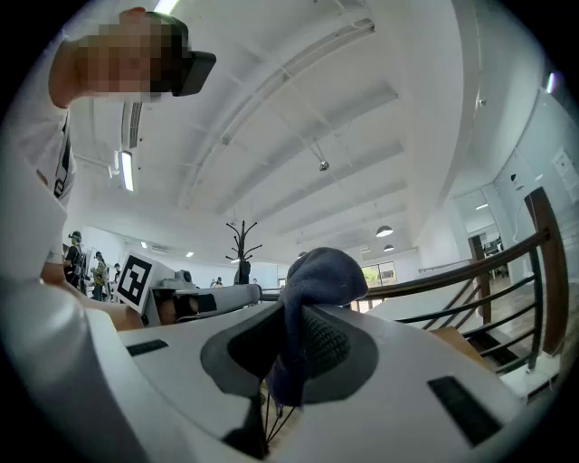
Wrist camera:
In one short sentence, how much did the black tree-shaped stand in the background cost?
The photo can't show what the stand cost.

Along the viewing direction, how far away is the spot at pixel (389,231) (m)?
~4.18 meters

Estimate the camera's range to the coat rack near (242,240). Report lengths in m.
~1.57 meters

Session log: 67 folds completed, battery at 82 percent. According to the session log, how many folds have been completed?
67 folds

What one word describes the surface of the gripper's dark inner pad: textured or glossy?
Textured

Please give distance of the dark blue cloth near (311,271) from the coat rack near (242,240). Report lengths in m.
~1.58 meters

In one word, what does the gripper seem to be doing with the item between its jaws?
Holding

checking depth order, the spot at pixel (297,235) or the dark blue cloth near (311,271) nearer the camera?
The dark blue cloth near (311,271)

